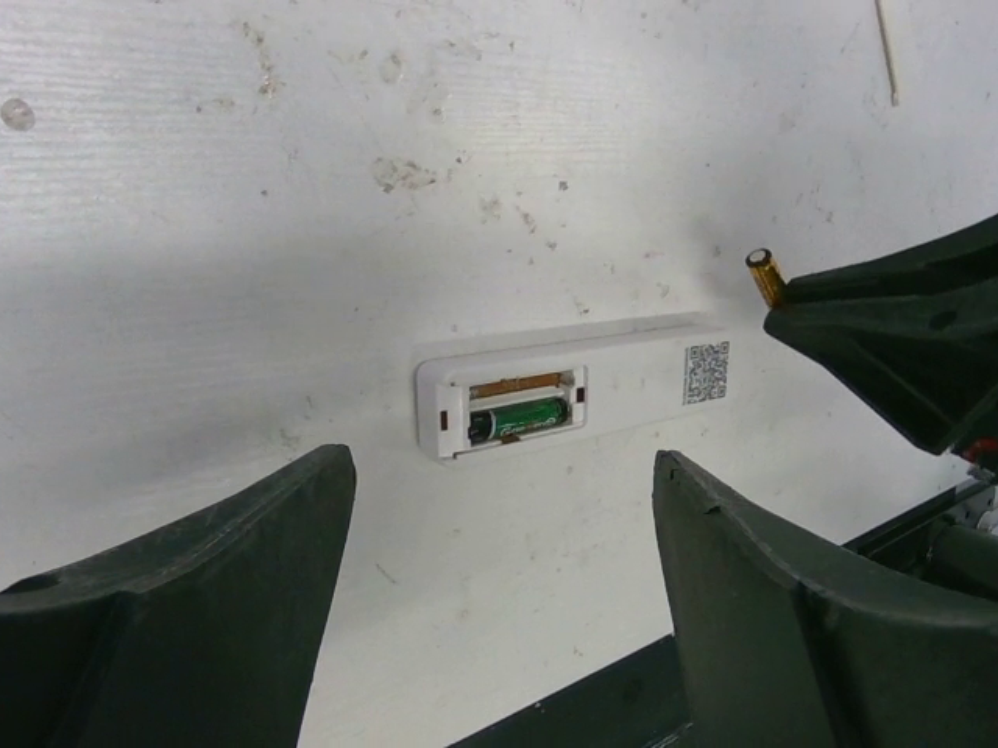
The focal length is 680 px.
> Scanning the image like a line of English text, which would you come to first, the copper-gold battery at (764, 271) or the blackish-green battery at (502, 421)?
The blackish-green battery
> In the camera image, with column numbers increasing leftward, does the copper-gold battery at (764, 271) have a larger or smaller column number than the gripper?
Smaller
